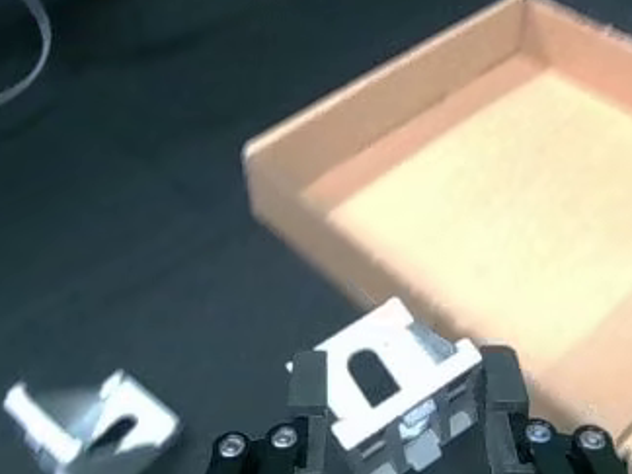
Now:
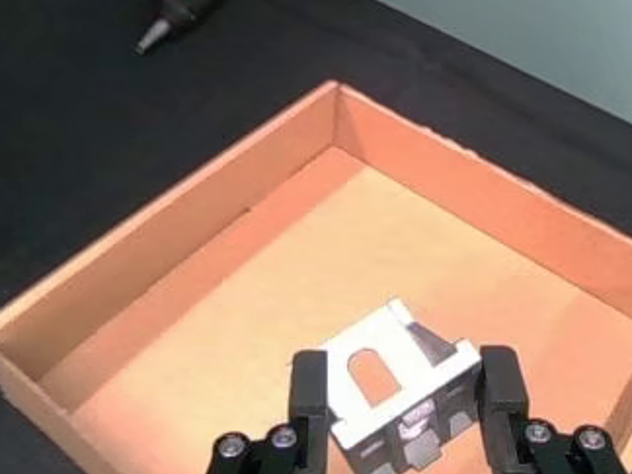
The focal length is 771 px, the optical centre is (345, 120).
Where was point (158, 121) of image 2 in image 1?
[367, 33]
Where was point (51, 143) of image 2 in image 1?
[281, 45]
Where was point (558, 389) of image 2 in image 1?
out of view
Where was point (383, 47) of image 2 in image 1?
out of view
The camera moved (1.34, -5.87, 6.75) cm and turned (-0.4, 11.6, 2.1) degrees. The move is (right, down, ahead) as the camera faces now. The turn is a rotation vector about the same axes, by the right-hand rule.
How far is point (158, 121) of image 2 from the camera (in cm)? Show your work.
In image 1: (367, 33)
Lens distortion: small
Corrected for the turn = (367, 33) rotated by (0.4, -11.6, -2.1) degrees = (206, 28)
Disparity in y = 28 − 121 = -93 px
Pixels from centre = 28 − 120 = -92 px
Depth = (focal length × move down − pixels from centre × move ahead) / disparity = (771 × (-5.87) − (-92) × 6.75) / (-93) = (-4525.77 − (-621)) / (-93) = -3904.77 / (-93) = 42.0 cm
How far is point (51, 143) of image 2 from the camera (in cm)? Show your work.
In image 1: (281, 45)
Lens distortion: small
Corrected for the turn = (281, 45) rotated by (0.4, -11.6, -2.1) degrees = (116, 42)
Disparity in y = 42 − 143 = -101 px
Pixels from centre = 42 − 120 = -78 px
Depth = (focal length × move down − pixels from centre × move ahead) / disparity = (771 × (-5.87) − (-78) × 6.75) / (-101) = (-4525.77 − (-526.5)) / (-101) = -3999.27 / (-101) = 39.6 cm
